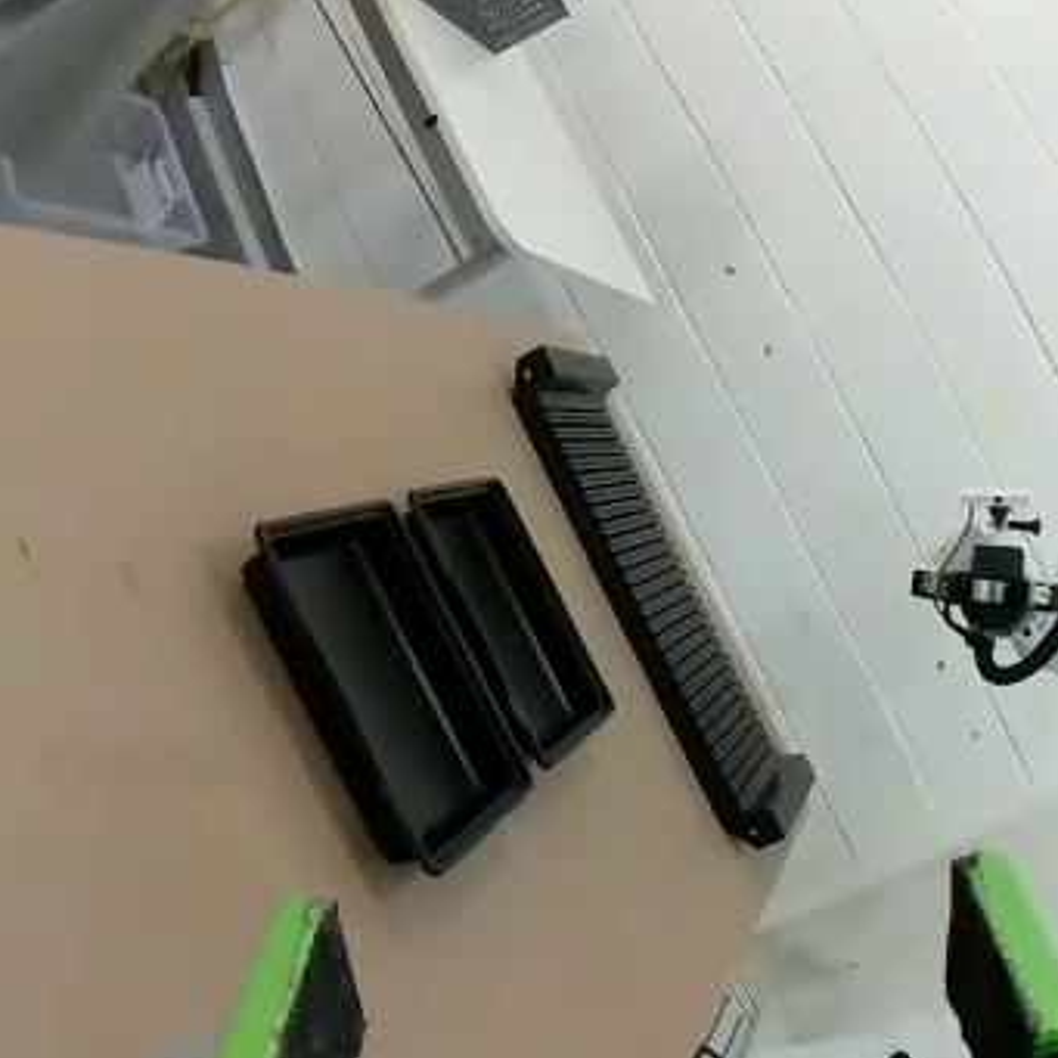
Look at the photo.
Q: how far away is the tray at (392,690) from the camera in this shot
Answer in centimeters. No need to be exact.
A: 60 cm.
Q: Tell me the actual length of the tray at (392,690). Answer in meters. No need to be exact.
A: Around 0.19 m long.
